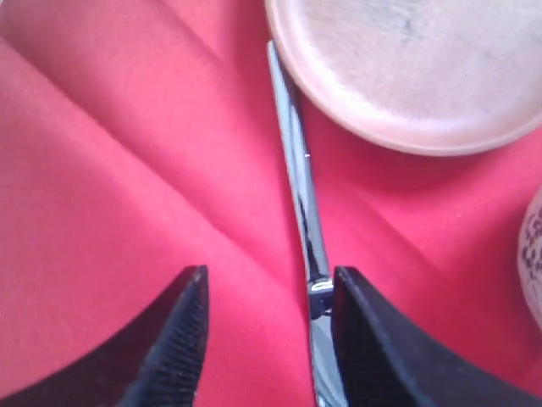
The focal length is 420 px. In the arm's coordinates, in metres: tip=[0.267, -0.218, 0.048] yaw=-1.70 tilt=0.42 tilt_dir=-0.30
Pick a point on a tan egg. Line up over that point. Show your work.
Tan egg: at (529, 249)
Spot straight below the gripper: (262, 265)
Gap right in the image ~ 0.100 m
Gap up in the image ~ 0.010 m
Image right, in the arm's axes = (cos(yaw), sin(yaw)) = (cos(-1.70), sin(-1.70)) = (-0.129, -0.992)
Image up, in the arm's axes = (-sin(yaw), cos(yaw)) = (0.992, -0.129)
Move = gap right * image right + gap up * image up = 0.100 * (-0.129, -0.992) + 0.010 * (0.992, -0.129) = (-0.003, -0.100) m
Goal = tip + move = (0.267, -0.218) + (-0.003, -0.100) = (0.264, -0.318) m
Length of the move = sqrt((-0.003)**2 + (-0.100)**2) = 0.100 m
Lined up before the move (within 0.02 m)? 0.100 >= 0.02, so no
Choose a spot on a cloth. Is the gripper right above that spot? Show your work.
Cloth: at (144, 169)
Spot straight below the gripper: (262, 265)
Gap right in the image ~ -0.051 m
Gap up in the image ~ 0.042 m
Image right, in the arm's axes = (cos(yaw), sin(yaw)) = (cos(-1.70), sin(-1.70)) = (-0.129, -0.992)
Image up, in the arm's axes = (-sin(yaw), cos(yaw)) = (0.992, -0.129)
Move = gap right * image right + gap up * image up = -0.051 * (-0.129, -0.992) + 0.042 * (0.992, -0.129) = (0.048, 0.045) m
Goal = tip + move = (0.267, -0.218) + (0.048, 0.045) = (0.315, -0.173) m
Length of the move = sqrt(0.048**2 + 0.045**2) = 0.066 m
Lined up (within 0.02 m)? 0.066 >= 0.02, so no
